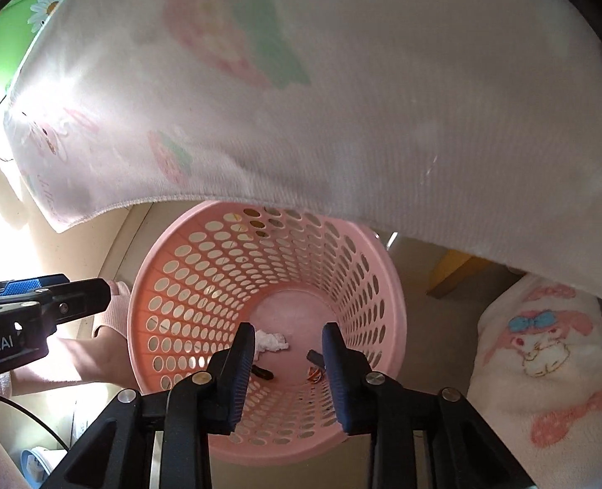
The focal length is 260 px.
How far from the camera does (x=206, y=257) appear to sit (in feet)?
0.930

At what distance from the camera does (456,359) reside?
0.329 metres

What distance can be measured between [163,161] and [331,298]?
319 millimetres

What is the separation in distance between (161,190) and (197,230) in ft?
0.443

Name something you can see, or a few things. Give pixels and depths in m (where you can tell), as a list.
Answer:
- small orange scrap [314,373]: 0.350 m
- black ring [263,371]
- cartoon towel [538,357]
- crumpled white tissue [271,341]: 0.374 m
- pink perforated trash basket [189,274]: 0.274 m
- pink-and-white cartoon tablecloth [352,108]: 0.047 m

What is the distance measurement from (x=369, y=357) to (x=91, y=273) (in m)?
0.538

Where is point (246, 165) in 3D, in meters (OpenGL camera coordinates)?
(-0.019, 0.028, -0.088)

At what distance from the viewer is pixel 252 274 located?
361 millimetres

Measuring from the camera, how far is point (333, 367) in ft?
0.285

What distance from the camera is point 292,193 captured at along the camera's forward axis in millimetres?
87

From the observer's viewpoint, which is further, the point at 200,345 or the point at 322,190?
the point at 200,345

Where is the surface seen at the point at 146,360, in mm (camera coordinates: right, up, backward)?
(-146, -107, -192)

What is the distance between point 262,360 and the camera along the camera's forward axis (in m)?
0.372

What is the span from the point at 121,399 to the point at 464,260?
0.321 m

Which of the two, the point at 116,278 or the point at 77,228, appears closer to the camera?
the point at 77,228

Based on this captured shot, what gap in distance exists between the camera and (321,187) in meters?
0.080

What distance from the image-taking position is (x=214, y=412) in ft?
0.201

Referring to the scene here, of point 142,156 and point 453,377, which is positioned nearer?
point 142,156
